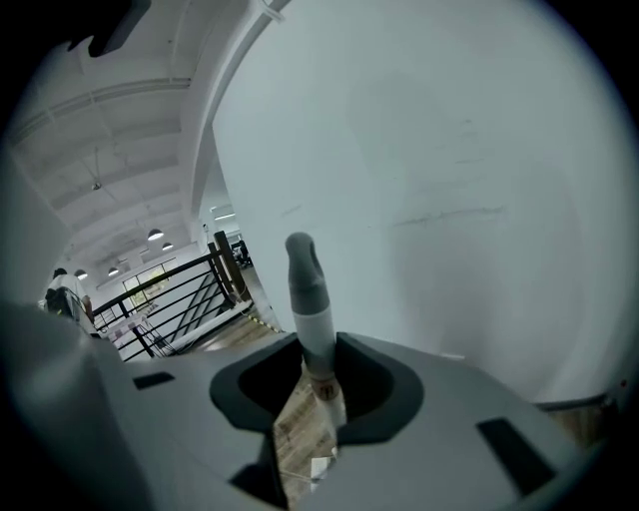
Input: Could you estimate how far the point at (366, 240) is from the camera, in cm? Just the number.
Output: 46.7
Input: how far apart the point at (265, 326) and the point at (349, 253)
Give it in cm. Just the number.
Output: 156.7
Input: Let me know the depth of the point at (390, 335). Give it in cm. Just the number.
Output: 53.4
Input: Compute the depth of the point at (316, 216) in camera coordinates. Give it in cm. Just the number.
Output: 56.6
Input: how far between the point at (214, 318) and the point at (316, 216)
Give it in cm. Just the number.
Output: 237.8
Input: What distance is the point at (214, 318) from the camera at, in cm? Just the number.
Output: 192.7
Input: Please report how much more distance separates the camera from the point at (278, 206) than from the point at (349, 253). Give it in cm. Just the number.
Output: 15.9
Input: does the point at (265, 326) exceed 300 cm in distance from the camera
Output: No.
